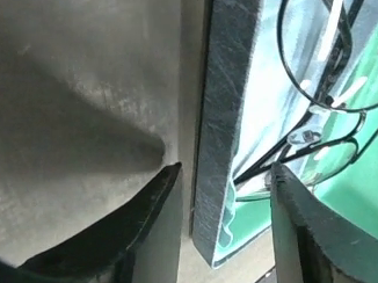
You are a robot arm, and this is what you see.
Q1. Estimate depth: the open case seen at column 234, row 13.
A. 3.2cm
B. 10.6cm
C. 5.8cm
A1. B

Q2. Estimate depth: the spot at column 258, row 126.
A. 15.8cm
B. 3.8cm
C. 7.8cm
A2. A

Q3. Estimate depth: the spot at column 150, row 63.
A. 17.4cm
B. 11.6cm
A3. B

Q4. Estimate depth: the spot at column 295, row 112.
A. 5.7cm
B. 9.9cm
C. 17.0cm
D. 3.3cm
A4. C

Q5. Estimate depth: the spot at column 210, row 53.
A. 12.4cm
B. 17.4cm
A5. A

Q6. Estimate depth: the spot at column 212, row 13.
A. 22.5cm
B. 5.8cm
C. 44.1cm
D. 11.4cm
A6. D

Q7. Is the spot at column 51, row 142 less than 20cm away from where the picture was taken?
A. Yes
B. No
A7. A

